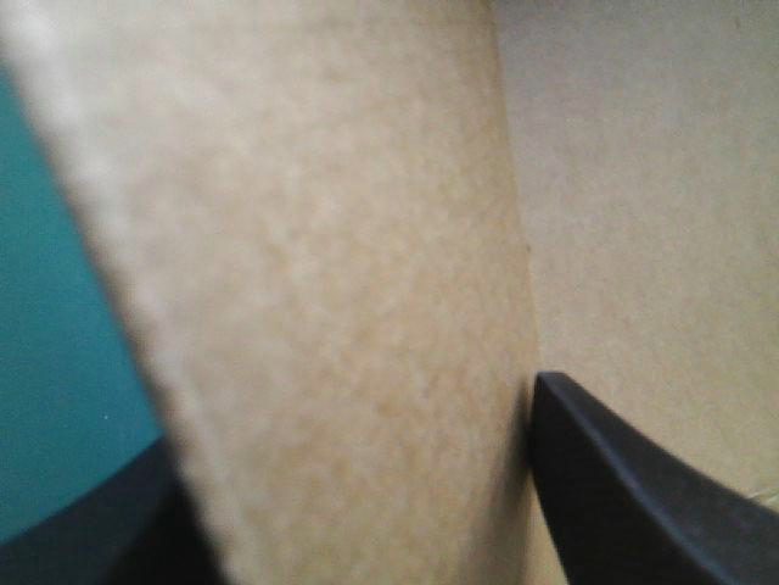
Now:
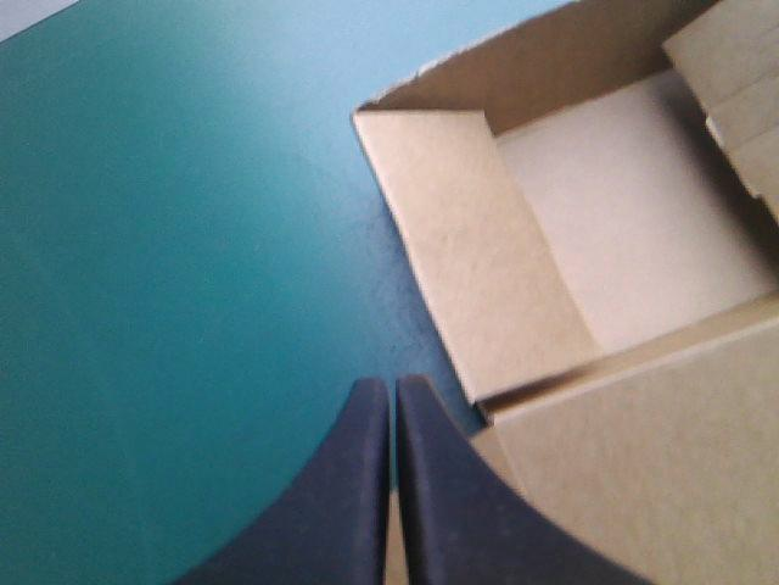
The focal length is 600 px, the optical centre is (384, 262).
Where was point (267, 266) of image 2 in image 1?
[102, 452]
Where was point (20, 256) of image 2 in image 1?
out of view
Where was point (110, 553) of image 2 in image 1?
out of view
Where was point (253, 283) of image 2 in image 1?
[73, 471]
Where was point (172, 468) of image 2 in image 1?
out of view
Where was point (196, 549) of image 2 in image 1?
out of view
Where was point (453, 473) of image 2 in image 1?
on the gripper
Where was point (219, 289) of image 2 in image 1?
[25, 462]
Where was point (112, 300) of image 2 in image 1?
out of view
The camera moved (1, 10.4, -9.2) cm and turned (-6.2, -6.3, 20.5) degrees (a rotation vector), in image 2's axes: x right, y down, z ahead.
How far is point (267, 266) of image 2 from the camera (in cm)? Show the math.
Match in image 1: (102, 452)
Lens distortion: small
Corrected for the turn = (102, 452) rotated by (6.2, 6.3, -20.5) degrees = (252, 447)
Shift in y = 447 - 266 = 181 px
Pixels from centre = 447 - 262 = 185 px
Depth = (focal length * move down - pixels from centre * move ahead) / shift = (600 * 10.4 - 185 * (-9.2)) / 181 = (6240 - (-1702)) / 181 = 7942 / 181 = 43.9 cm
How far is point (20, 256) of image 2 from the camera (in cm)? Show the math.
Match in image 1: out of view, so can't triangulate
Depth by eye ≈ 47.6 cm
